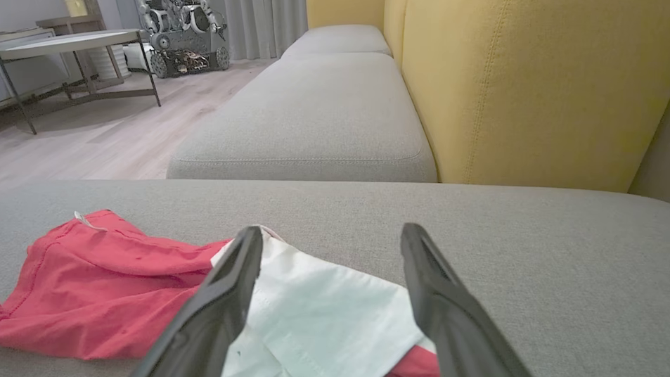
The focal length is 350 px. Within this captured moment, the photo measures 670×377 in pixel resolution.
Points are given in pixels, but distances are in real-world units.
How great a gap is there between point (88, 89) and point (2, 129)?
27.53 inches

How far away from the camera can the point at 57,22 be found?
2.42 metres

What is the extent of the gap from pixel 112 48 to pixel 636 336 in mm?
3709

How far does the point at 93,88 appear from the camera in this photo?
8.568 ft

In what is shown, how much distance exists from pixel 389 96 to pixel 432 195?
54.6 centimetres

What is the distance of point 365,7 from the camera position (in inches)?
104.08

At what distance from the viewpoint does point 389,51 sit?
172.7 cm

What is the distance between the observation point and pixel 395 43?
1.76m

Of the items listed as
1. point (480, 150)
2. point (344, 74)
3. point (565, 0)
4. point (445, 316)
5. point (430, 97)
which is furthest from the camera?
point (344, 74)

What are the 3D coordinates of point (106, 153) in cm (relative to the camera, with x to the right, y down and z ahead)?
(-108.8, -16.6, 161.8)

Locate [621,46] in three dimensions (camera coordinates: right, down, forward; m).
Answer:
(0.392, -0.195, 0.479)

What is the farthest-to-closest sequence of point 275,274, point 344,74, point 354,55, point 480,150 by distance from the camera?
point 354,55 → point 344,74 → point 480,150 → point 275,274

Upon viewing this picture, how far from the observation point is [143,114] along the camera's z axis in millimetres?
2125

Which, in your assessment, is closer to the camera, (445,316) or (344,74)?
(445,316)

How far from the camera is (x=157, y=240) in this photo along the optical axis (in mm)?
337

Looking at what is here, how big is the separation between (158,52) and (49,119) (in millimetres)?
1220

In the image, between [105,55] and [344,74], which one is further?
[105,55]

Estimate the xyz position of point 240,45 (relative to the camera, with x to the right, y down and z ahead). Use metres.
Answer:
(-0.995, -1.506, 3.701)

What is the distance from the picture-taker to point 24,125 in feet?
6.85

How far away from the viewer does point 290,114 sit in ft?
2.60

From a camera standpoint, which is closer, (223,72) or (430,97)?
(430,97)

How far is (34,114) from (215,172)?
8.049ft

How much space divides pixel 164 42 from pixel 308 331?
354.9 centimetres
